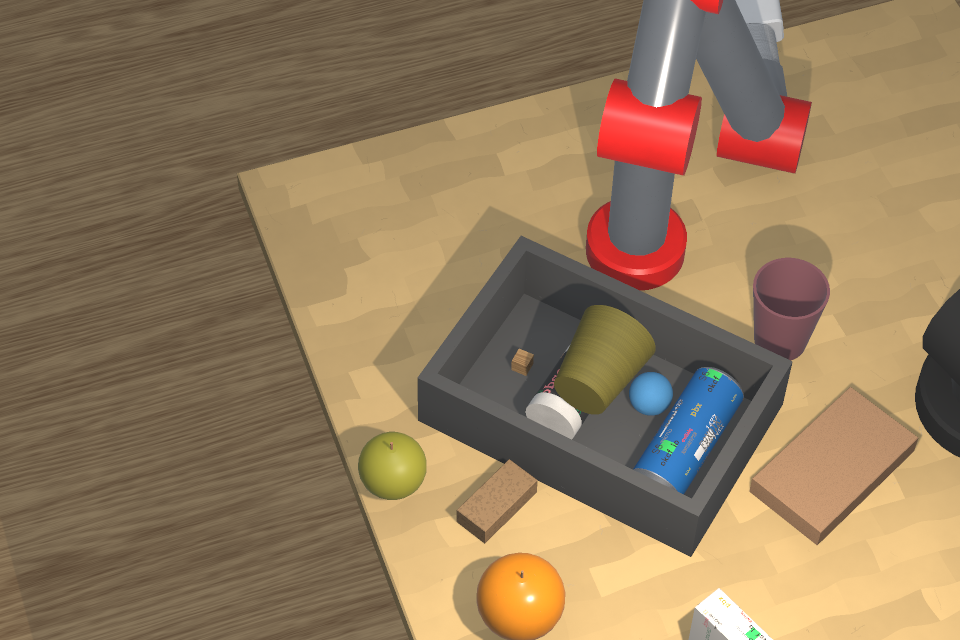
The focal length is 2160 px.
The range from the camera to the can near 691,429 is 204 centimeters.
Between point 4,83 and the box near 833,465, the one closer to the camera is the box near 833,465.
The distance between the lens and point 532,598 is 192 centimeters.
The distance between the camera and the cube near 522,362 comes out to 213 centimeters.
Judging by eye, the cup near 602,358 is 202 centimeters from the camera.
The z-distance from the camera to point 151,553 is 307 centimeters.
